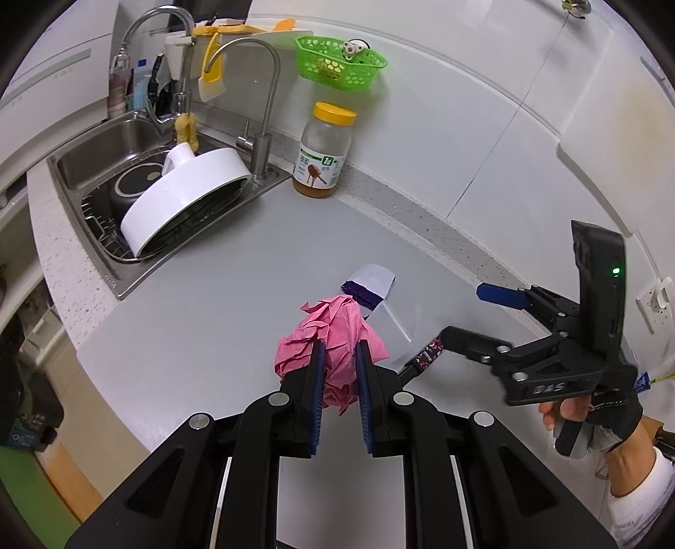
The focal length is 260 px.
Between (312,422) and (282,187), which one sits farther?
(282,187)

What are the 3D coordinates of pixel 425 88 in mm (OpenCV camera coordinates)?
(140, -328, 324)

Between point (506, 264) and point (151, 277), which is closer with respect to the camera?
point (151, 277)

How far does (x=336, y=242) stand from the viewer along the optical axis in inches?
16.52

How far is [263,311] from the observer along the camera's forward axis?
307 mm

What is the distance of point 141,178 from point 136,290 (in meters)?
0.282

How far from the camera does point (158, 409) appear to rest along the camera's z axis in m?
0.197

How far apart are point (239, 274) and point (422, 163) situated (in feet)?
1.188

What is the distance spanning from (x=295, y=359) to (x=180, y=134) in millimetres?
519

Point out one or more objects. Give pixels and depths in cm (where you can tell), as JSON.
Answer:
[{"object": "crumpled pink paper ball", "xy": [333, 342], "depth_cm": 12.1}, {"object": "purple band", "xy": [371, 285]}, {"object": "patterned tube", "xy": [428, 352], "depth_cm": 31.9}]

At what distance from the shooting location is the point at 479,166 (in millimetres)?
366

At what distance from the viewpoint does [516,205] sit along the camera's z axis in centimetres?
37.2

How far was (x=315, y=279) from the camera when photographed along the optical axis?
1.185ft

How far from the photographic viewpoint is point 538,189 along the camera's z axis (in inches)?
12.98

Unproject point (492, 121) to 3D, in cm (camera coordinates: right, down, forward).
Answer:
(24.6, -26.6, 30.6)

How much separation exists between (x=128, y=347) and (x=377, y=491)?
323 millimetres

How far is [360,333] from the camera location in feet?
0.412

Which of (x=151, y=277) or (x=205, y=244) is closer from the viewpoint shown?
(x=151, y=277)
